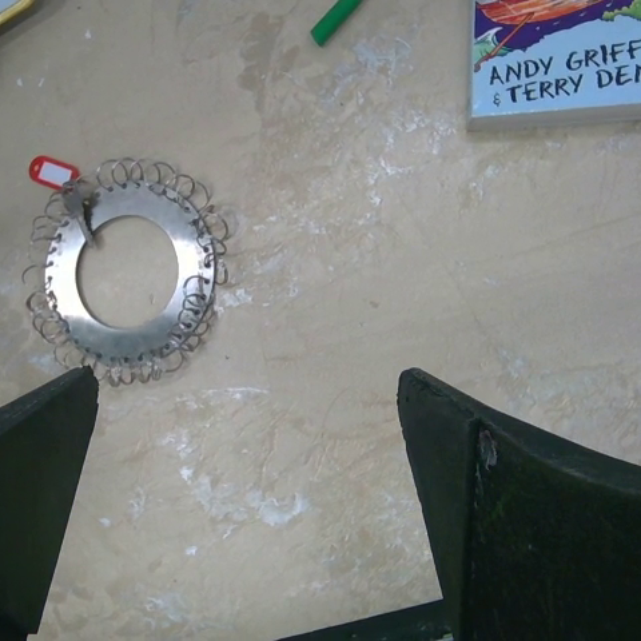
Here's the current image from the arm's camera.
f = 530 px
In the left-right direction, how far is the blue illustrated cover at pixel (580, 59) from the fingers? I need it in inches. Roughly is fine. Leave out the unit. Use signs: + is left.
-8
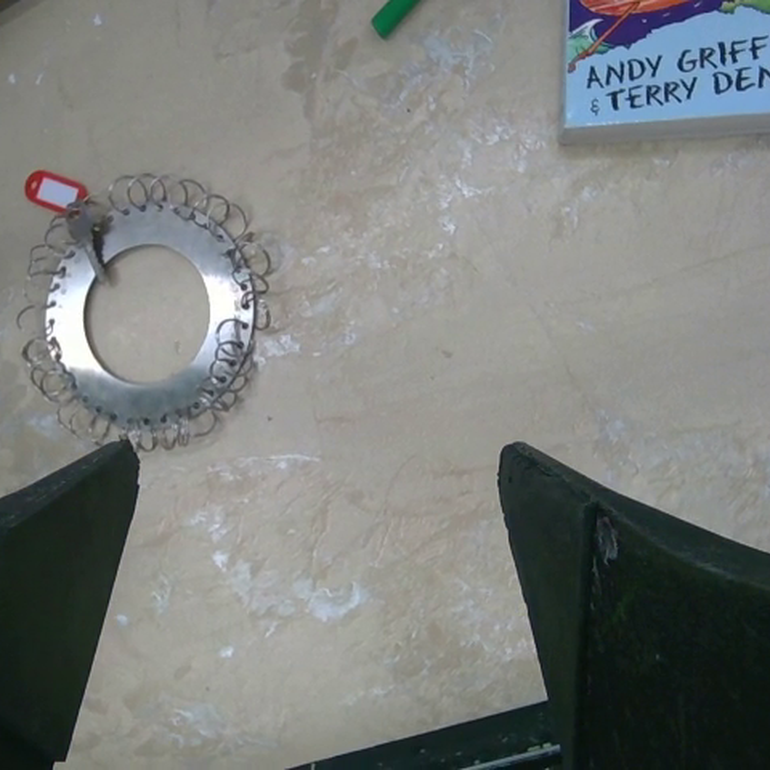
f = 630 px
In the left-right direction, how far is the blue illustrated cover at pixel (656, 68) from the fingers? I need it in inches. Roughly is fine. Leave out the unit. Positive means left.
-6
